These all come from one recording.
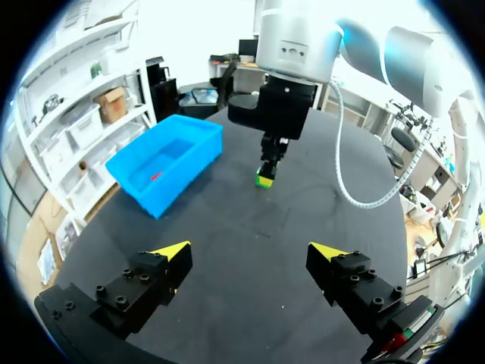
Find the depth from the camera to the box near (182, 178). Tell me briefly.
Somewhere near 27.5 cm.
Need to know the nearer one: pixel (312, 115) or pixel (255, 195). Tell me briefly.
Pixel (255, 195) is closer.
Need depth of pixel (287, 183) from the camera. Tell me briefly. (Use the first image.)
32.4 cm or so.
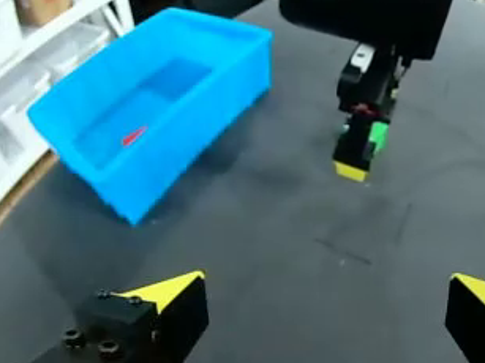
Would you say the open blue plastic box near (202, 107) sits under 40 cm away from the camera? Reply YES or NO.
YES
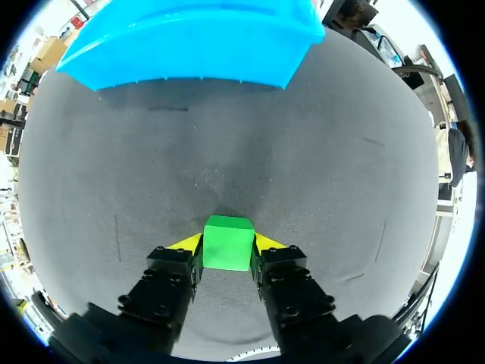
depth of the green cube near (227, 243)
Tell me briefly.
Its depth is about 9.3 cm.
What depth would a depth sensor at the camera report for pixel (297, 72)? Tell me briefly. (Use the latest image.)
I'd say 11.8 cm.
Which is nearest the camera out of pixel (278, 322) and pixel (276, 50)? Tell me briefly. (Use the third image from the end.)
Pixel (276, 50).
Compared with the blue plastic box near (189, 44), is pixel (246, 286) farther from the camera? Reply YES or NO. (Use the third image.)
YES
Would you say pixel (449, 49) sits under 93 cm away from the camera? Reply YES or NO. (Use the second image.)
YES
